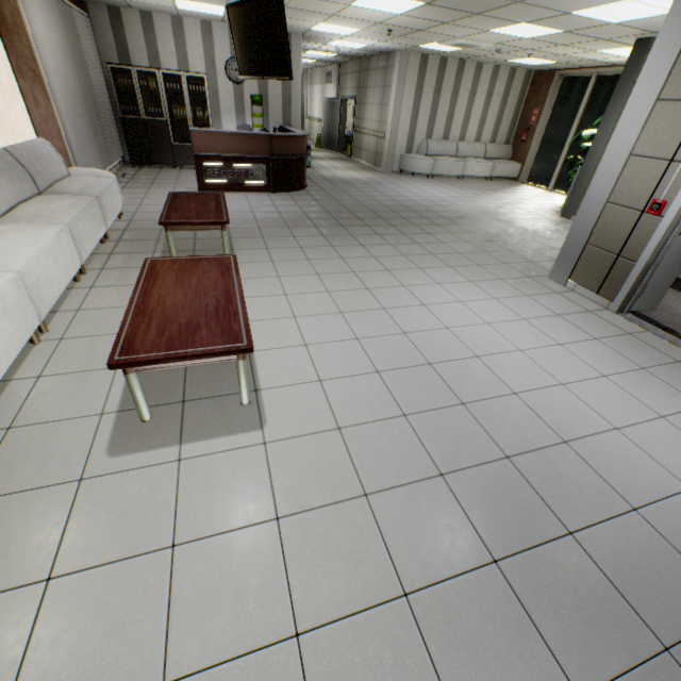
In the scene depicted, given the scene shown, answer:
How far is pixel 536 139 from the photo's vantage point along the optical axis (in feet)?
38.6

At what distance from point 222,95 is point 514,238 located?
28.3 ft

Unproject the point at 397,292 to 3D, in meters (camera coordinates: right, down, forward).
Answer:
(0.69, -0.59, 4.15)

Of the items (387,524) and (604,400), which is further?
(604,400)

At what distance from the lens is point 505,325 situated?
3684 mm

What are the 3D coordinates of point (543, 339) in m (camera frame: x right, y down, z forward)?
(2.08, -0.01, 3.49)

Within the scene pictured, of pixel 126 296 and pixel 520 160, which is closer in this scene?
pixel 126 296

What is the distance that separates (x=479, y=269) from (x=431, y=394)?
3.02 metres

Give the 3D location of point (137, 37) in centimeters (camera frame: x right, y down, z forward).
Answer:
(-492, -734, 826)

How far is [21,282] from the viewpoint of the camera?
2.59 metres

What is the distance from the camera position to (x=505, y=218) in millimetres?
7723

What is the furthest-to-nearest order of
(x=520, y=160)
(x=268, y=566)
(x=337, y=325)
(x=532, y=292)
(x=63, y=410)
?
(x=520, y=160) → (x=532, y=292) → (x=337, y=325) → (x=63, y=410) → (x=268, y=566)

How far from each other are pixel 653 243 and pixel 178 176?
31.8 feet

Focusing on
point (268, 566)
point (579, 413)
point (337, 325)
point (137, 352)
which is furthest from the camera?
point (337, 325)

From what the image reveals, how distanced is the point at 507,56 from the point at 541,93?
9.17 feet

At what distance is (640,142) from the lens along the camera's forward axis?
12.1 ft

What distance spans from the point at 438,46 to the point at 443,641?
11.9 meters

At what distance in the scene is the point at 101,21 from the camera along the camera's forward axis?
7938 millimetres

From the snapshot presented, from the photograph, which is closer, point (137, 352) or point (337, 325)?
point (137, 352)

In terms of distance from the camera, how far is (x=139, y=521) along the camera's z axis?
5.65 ft

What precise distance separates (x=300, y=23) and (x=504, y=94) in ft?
25.1

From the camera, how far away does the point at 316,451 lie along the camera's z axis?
2.15 meters

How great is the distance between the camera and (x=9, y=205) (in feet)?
11.7
